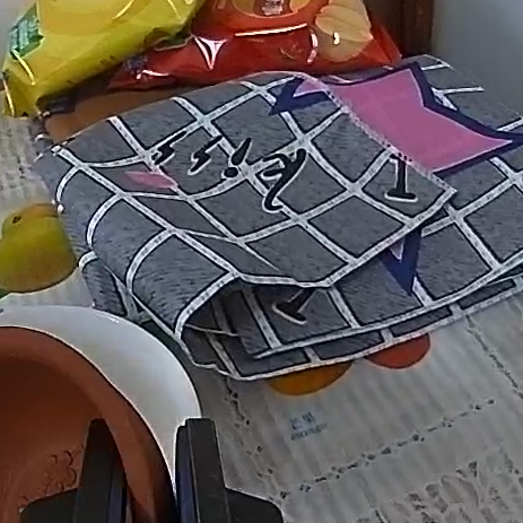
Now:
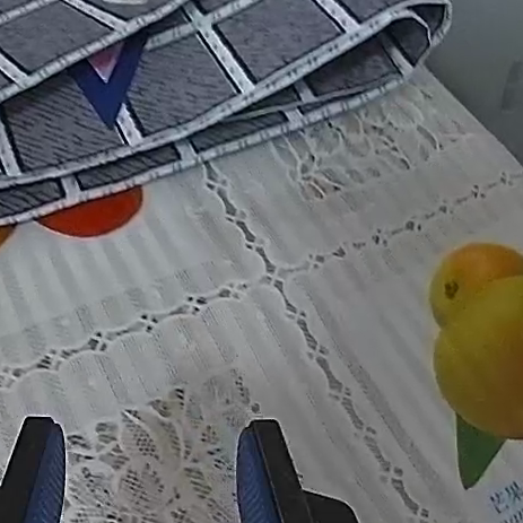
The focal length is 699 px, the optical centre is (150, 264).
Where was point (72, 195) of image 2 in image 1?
[388, 340]
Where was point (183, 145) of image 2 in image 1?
[454, 305]
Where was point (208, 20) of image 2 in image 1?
[460, 215]
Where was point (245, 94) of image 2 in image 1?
[494, 270]
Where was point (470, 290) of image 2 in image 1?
out of view
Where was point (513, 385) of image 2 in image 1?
out of view
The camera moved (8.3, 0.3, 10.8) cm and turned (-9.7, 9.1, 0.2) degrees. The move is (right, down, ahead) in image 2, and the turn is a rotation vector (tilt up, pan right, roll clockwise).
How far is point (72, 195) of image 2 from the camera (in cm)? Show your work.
In image 1: (388, 340)
Lens distortion: too large to triangulate
Depth ≈ 21.4 cm
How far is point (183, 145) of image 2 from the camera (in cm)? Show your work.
In image 1: (454, 305)
Lens distortion: too large to triangulate
Depth ≈ 22.3 cm
